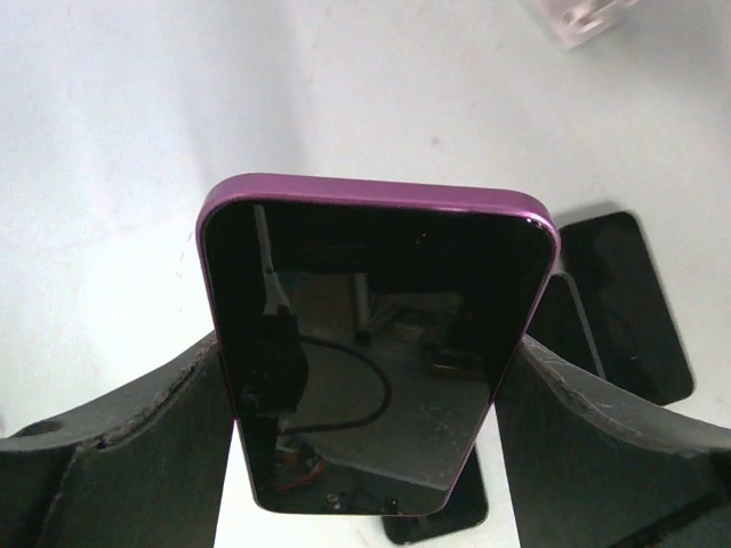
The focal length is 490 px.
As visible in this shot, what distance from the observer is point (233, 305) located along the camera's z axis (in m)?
0.11

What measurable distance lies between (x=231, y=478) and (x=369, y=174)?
281mm

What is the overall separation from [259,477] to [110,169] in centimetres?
27.7

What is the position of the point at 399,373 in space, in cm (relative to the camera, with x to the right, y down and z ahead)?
(0.8, 2.5, 12.2)

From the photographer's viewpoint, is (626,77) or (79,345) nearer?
(79,345)

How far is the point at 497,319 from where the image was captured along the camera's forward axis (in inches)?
4.29

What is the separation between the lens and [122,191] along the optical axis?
34.3 cm

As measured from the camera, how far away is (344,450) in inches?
5.58

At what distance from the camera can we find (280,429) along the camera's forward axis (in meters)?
0.14

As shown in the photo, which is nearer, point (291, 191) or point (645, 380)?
point (291, 191)

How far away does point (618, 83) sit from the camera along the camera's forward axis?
40.9 centimetres

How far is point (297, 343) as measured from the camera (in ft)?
0.38

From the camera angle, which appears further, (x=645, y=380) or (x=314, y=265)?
(x=645, y=380)

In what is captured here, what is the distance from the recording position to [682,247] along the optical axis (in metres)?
0.39

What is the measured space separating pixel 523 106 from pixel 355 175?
15.2 cm

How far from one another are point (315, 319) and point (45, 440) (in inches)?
2.14

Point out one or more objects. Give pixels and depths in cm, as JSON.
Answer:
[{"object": "purple phone", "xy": [377, 263], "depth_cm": 10.0}]

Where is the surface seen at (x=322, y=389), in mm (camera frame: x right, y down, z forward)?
(-11, 30, 125)
